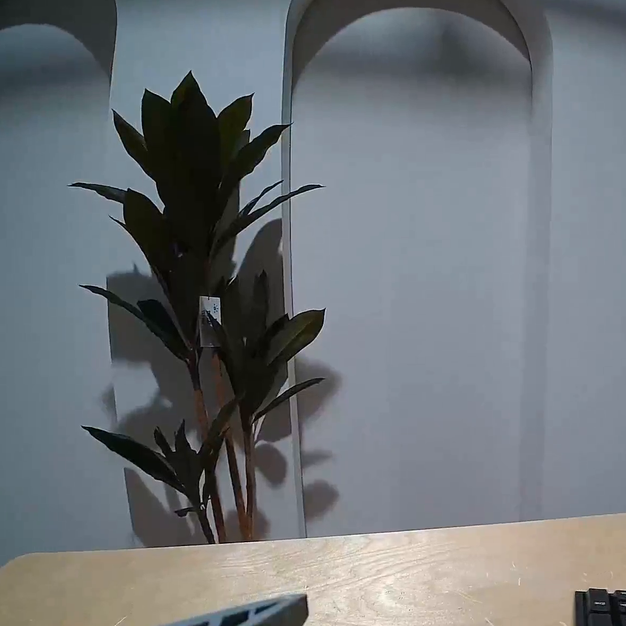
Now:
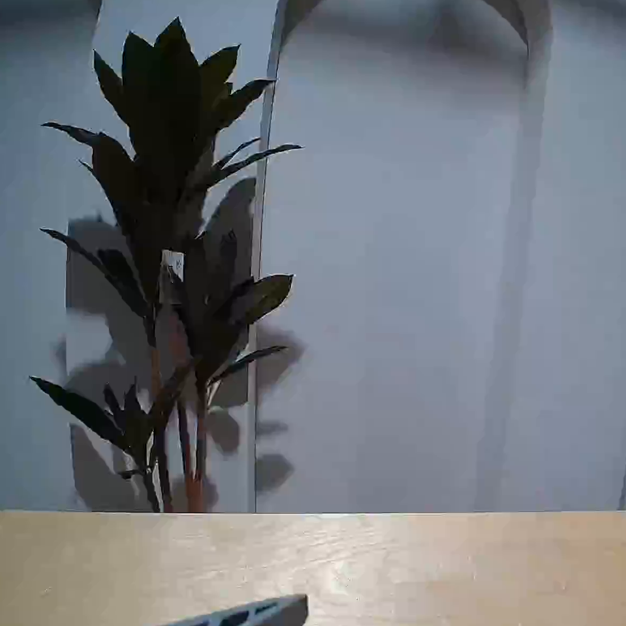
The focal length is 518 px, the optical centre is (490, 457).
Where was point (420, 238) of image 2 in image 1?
[443, 261]
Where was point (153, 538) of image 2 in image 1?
[217, 567]
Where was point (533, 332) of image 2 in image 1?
[562, 342]
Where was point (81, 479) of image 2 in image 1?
[138, 520]
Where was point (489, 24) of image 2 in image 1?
[491, 46]
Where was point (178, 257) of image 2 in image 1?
[214, 302]
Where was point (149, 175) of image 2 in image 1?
[179, 226]
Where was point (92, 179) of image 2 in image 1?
[125, 234]
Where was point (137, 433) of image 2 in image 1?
[189, 472]
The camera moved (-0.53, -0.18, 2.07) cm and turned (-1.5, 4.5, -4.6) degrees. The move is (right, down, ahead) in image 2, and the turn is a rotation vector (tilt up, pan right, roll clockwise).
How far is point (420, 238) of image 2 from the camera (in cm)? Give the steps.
Same point in image 1: (443, 261)
Lens distortion: small
With the camera's turn undone = (443, 261) rotated by (1.5, -4.5, 4.6) degrees = (418, 239)
Parallax in x = 418 − 420 = -2 px, too small to triangulate
Depth ≈ 165.1 cm
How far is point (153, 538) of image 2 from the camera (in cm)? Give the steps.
Same point in image 1: (217, 567)
Lens distortion: too large to triangulate
Depth ≈ 39.6 cm
